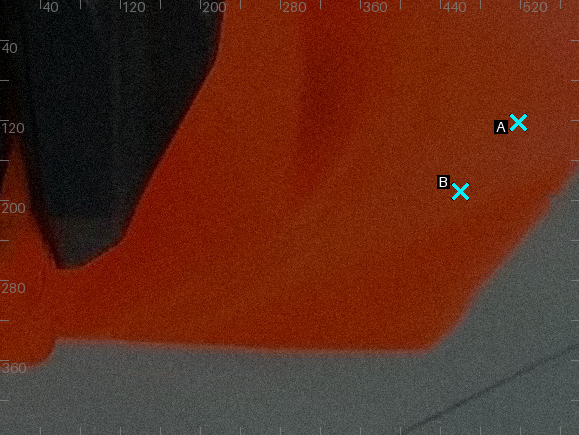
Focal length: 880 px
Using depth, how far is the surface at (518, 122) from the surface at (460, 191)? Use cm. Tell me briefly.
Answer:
Close to 1.8 cm.
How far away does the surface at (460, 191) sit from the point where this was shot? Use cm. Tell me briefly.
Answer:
It's about 19.5 cm away.
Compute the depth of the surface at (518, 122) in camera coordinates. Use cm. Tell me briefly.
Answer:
Somewhere near 18.7 cm.
